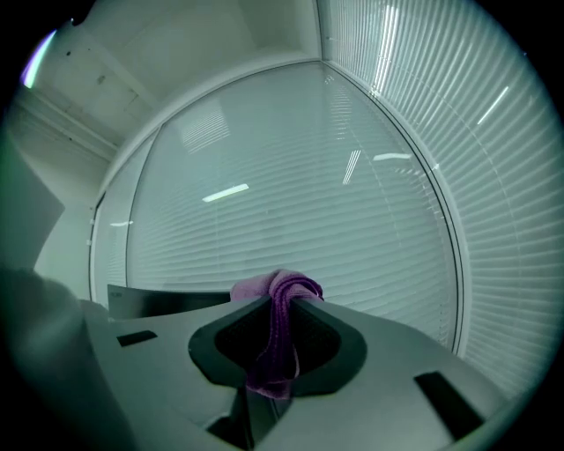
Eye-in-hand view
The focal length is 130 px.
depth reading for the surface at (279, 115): 38.6 cm
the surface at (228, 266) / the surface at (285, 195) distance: 21.8 cm
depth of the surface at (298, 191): 30.6 cm
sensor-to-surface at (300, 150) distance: 33.2 cm
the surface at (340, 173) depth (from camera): 29.3 cm
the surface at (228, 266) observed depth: 30.4 cm
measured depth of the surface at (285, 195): 31.1 cm
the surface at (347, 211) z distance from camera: 27.1 cm
